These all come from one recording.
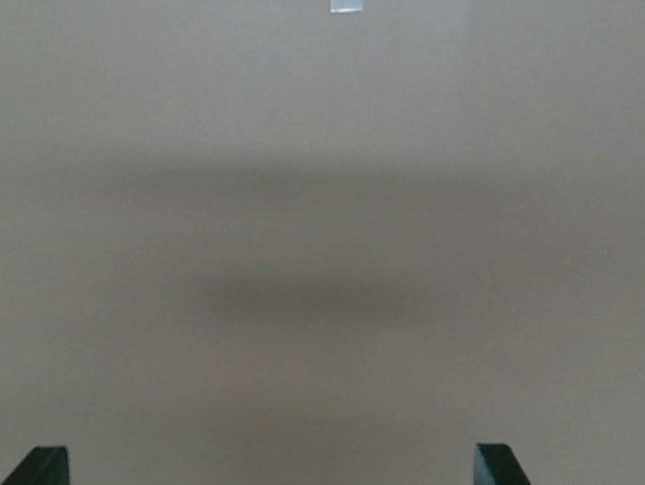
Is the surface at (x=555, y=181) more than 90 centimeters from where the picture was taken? no
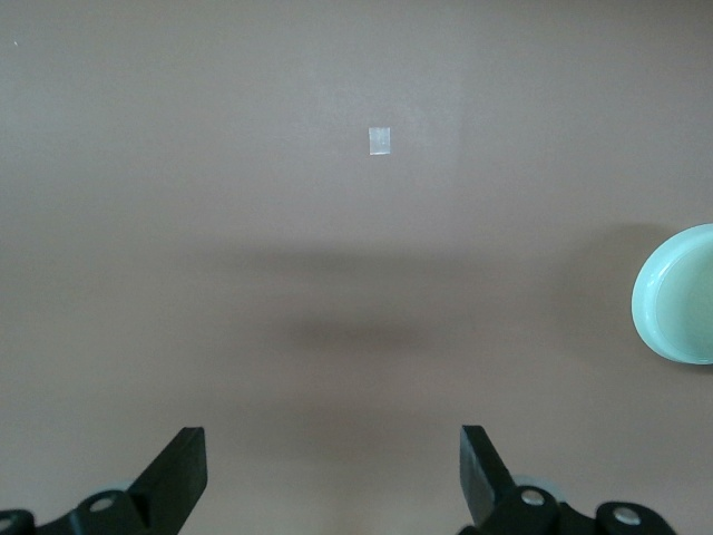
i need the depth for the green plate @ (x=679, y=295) 51.2 centimeters
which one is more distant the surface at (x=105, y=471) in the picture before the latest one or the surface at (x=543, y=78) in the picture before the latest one the surface at (x=105, y=471) in the picture before the latest one
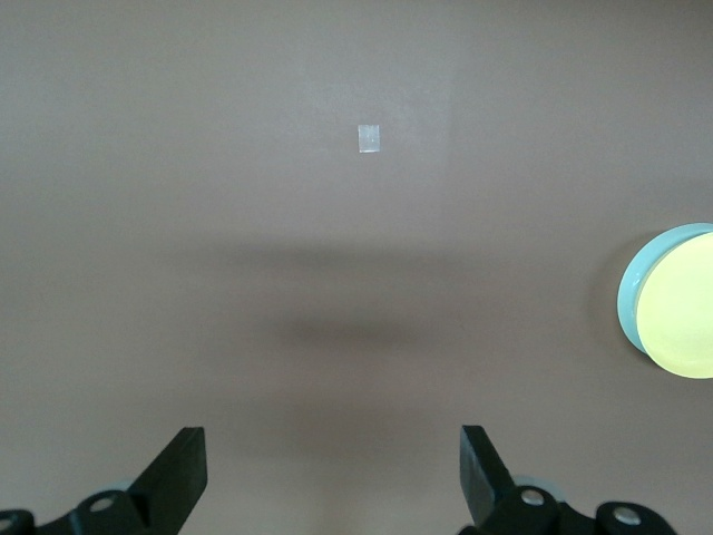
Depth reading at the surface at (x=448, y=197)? 51.2 centimeters
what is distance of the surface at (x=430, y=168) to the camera 50.5 centimeters
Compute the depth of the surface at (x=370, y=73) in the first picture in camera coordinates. 50.7 centimeters
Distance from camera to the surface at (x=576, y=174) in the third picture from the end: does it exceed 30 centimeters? yes
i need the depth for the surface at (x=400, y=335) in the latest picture 55.0 centimeters
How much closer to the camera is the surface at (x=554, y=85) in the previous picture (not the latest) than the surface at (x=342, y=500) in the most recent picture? 12.3 centimeters
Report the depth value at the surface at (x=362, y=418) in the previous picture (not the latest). 57.8 centimeters
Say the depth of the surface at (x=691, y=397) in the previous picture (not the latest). 56.1 centimeters
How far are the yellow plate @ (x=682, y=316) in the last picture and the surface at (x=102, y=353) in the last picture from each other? 73.3 centimeters
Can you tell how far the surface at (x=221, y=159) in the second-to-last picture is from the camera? 50.9 centimeters
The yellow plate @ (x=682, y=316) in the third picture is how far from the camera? 52.8 centimeters
